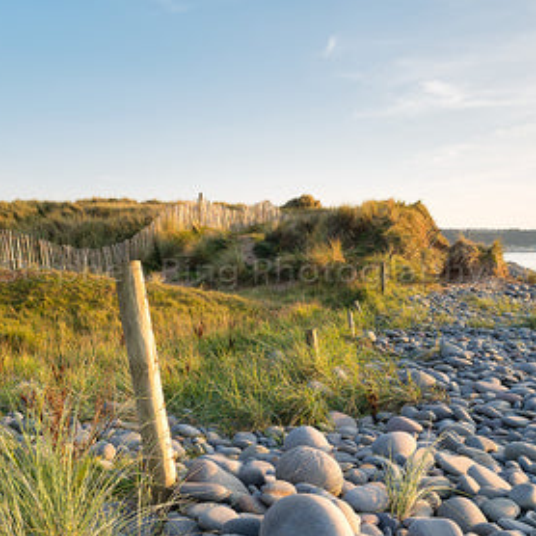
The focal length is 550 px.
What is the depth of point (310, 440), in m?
4.074
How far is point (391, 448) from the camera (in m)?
4.105
